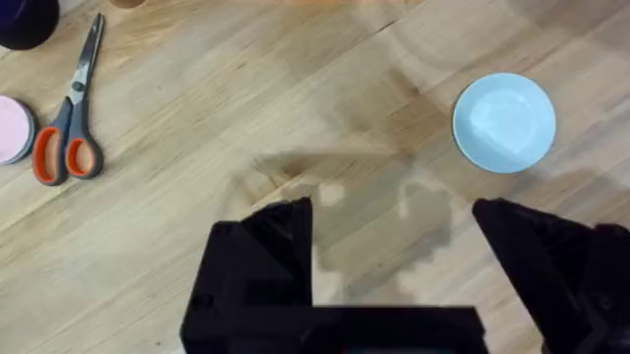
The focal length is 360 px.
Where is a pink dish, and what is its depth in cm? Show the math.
Pixel: (15, 128)
Endpoints: (18, 100), (18, 160)
Apparent size = 160 − 100 = 60 px
Physical size ≈ 7.0 cm
Distance = focal length × physical size ÷ apparent size = 360 × 7.0 ÷ 60 = 42.0 cm
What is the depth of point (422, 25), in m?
0.42
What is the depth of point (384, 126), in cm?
41.9
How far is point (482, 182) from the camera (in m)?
0.41
